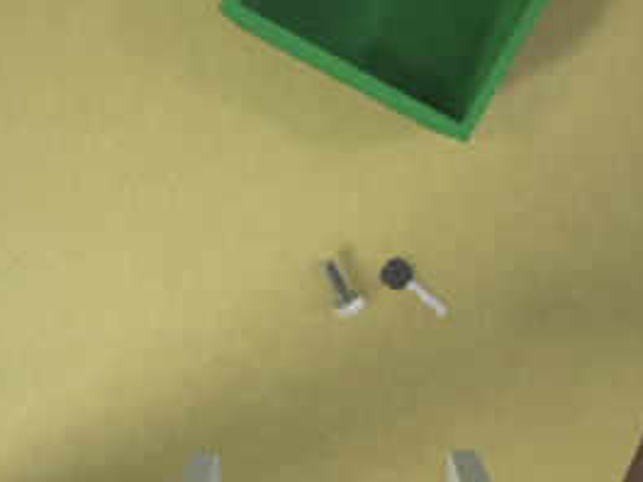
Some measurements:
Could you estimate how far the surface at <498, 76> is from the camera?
215 millimetres
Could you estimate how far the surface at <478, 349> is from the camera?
330 millimetres
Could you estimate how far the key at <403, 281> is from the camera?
312 millimetres
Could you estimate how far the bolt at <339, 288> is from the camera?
303 millimetres
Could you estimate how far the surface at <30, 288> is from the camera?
316 millimetres
